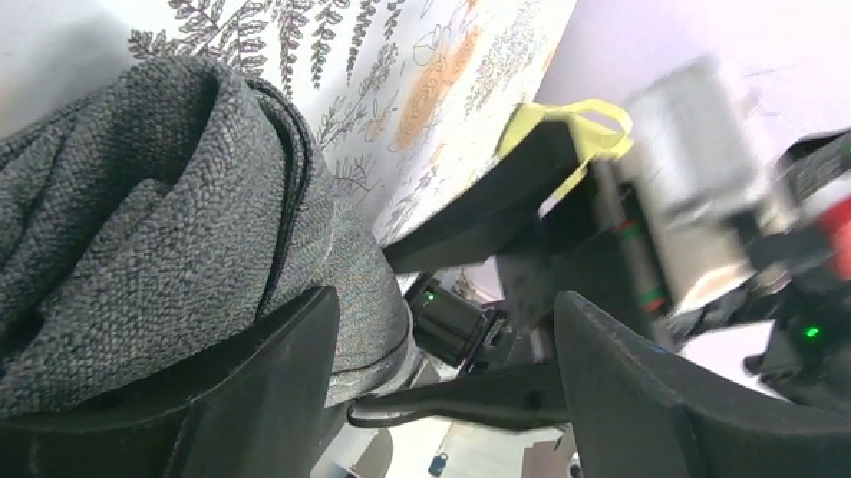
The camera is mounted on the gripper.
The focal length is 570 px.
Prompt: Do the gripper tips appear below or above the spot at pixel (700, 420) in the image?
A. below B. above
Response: B

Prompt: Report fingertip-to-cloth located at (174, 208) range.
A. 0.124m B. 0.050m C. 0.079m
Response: C

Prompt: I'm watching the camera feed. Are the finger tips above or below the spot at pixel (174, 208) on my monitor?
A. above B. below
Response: B

